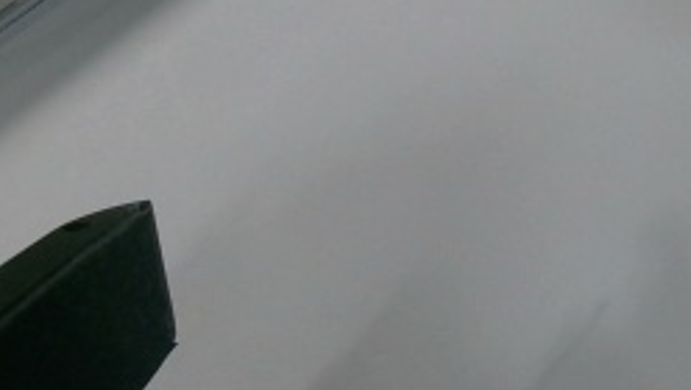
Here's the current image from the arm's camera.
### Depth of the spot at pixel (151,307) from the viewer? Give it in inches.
3.6 in, roughly.

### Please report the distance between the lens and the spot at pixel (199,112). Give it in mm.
The spot at pixel (199,112) sits about 178 mm away.

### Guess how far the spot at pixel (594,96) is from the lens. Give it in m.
I'd estimate 0.147 m.

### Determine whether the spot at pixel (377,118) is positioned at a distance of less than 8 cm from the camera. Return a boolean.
False

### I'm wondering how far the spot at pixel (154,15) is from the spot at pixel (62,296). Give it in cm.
They're about 15.2 cm apart.

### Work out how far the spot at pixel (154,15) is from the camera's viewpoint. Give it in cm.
Approximately 20.6 cm.

